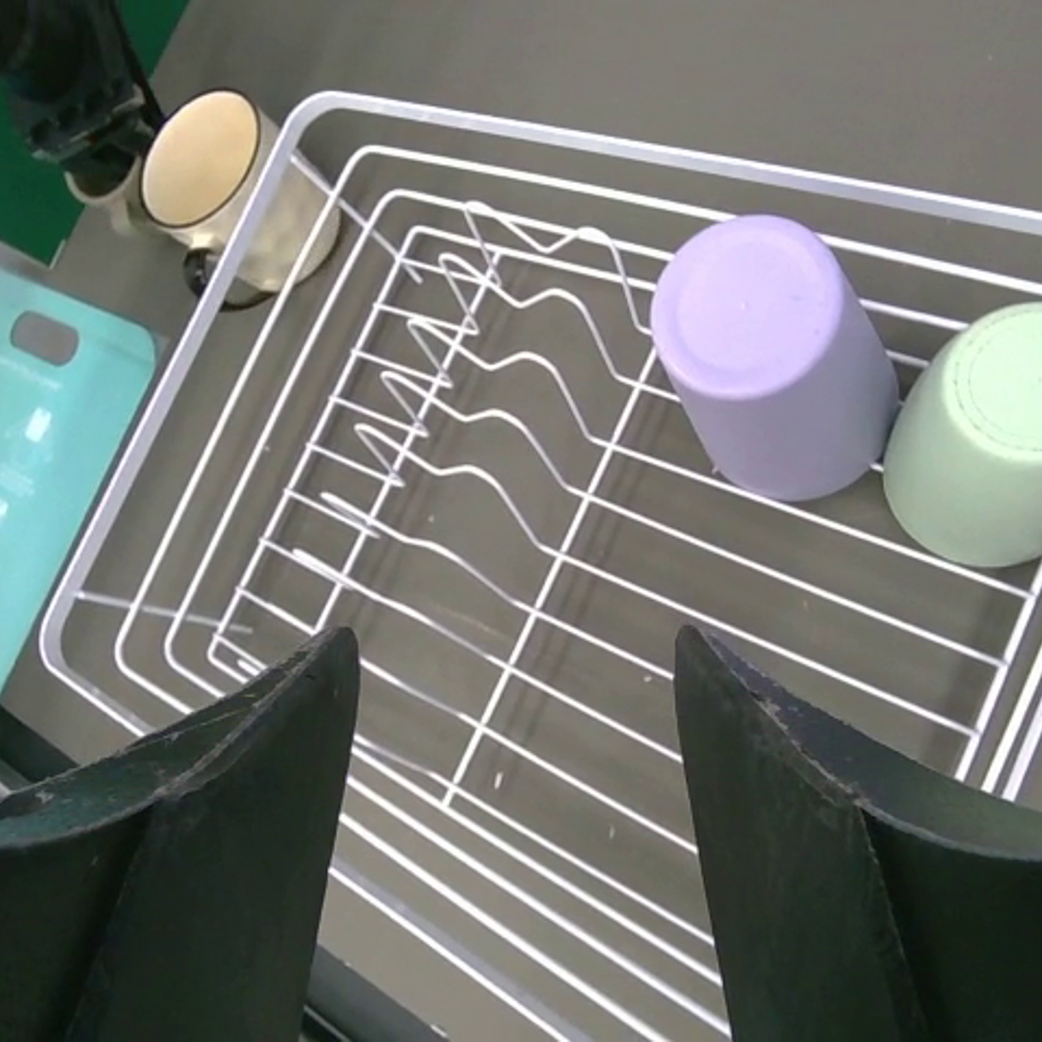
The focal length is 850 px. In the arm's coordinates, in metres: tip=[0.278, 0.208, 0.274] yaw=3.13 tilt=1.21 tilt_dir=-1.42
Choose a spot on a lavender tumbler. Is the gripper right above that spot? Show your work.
Lavender tumbler: pixel (776, 352)
Spot straight below the gripper: (739, 736)
Offset right in the image ≈ 0.041 m
Offset up in the image ≈ 0.104 m
Image right, in the arm's axes = (cos(yaw), sin(yaw)) = (cos(3.13), sin(3.13)) = (-1.000, 0.012)
Image up, in the arm's axes = (-sin(yaw), cos(yaw)) = (-0.012, -1.000)
Move = offset right * image right + offset up * image up = 0.041 * (-1.000, 0.012) + 0.104 * (-0.012, -1.000) = (-0.042, -0.104) m
New position = tip + move = (0.278, 0.208) + (-0.042, -0.104) = (0.236, 0.104) m
Length of the move = sqrt((-0.042)^2 + (-0.104)^2) = 0.112 m
Lined up (within 0.02 m)? 0.112 >= 0.02, so no
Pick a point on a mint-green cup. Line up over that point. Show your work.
Mint-green cup: pixel (1014, 430)
Spot straight below the gripper: (739, 736)
Offset right in the image ≈ 0.106 m
Offset up in the image ≈ 0.079 m
Image right, in the arm's axes = (cos(yaw), sin(yaw)) = (cos(3.13), sin(3.13)) = (-1.000, 0.012)
Image up, in the arm's axes = (-sin(yaw), cos(yaw)) = (-0.012, -1.000)
Move = offset right * image right + offset up * image up = 0.106 * (-1.000, 0.012) + 0.079 * (-0.012, -1.000) = (-0.107, -0.078) m
New position = tip + move = (0.278, 0.208) + (-0.107, -0.078) = (0.171, 0.130) m
Length of the move = sqrt((-0.107)^2 + (-0.078)^2) = 0.132 m
Lined up already (within 0.02 m)? 0.132 >= 0.02, so no
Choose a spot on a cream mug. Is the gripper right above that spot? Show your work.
Cream mug: pixel (215, 174)
Spot straight below the gripper: (739, 736)
Offset right in the image ≈ -0.265 m
Offset up in the image ≈ 0.316 m
Image right, in the arm's axes = (cos(yaw), sin(yaw)) = (cos(3.13), sin(3.13)) = (-1.000, 0.012)
Image up, in the arm's axes = (-sin(yaw), cos(yaw)) = (-0.012, -1.000)
Move = offset right * image right + offset up * image up = -0.265 * (-1.000, 0.012) + 0.316 * (-0.012, -1.000) = (0.261, -0.319) m
New position = tip + move = (0.278, 0.208) + (0.261, -0.319) = (0.539, -0.111) m
Length of the move = sqrt(0.261^2 + (-0.319)^2) = 0.412 m
Lined up (within 0.02 m)? 0.412 >= 0.02, so no
